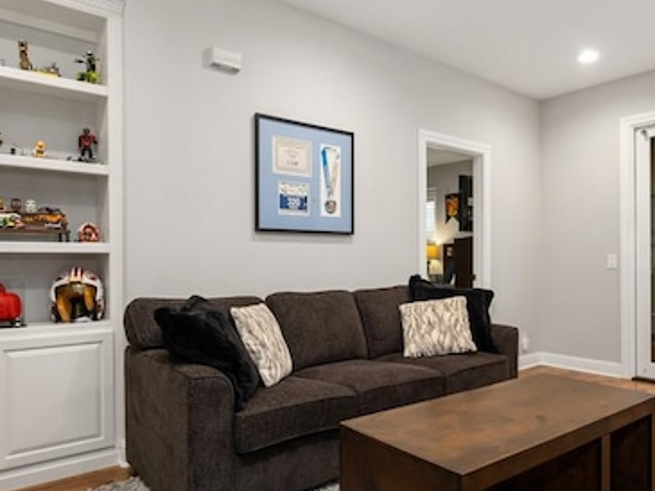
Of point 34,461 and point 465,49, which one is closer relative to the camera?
point 34,461

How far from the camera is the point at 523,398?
83.0 inches

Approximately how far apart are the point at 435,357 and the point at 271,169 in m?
1.57

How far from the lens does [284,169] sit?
3.46 m

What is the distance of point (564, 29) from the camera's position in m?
3.69

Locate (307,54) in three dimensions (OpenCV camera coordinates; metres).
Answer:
(-0.12, -1.30, 3.62)

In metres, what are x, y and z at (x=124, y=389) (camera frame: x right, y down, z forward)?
(-1.05, 0.76, 2.82)

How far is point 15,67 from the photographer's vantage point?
282 cm

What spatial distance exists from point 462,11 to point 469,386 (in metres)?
2.46

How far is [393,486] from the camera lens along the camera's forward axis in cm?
156

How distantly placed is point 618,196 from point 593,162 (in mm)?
427

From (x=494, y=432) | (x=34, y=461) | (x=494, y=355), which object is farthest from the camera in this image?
(x=494, y=355)

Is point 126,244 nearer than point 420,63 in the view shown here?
Yes

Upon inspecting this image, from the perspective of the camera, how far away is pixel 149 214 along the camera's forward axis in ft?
9.67

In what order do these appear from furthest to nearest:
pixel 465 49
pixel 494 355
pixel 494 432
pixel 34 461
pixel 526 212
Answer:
pixel 526 212 → pixel 465 49 → pixel 494 355 → pixel 34 461 → pixel 494 432

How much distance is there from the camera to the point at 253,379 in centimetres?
235

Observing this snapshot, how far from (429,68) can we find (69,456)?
12.1 feet

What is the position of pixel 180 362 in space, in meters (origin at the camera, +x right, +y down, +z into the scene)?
(-0.61, 0.50, 2.27)

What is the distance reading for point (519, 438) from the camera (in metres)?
1.65

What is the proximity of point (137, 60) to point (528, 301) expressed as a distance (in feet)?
13.2

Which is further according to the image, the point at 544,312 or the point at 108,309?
the point at 544,312

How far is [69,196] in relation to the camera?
2948 millimetres

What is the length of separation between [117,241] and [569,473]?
2377 millimetres
